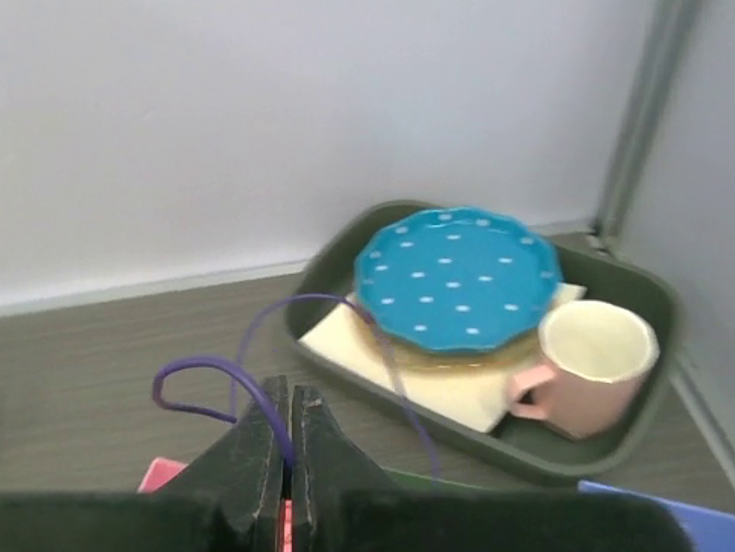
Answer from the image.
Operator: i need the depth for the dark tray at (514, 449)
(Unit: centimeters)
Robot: 47.0 centimetres
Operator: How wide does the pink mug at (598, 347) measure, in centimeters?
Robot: 8.2 centimetres
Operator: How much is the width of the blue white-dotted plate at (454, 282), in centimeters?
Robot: 19.4 centimetres
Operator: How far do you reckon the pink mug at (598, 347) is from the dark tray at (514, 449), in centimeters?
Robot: 11.2 centimetres
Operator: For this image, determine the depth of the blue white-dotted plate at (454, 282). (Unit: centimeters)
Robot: 59.4 centimetres
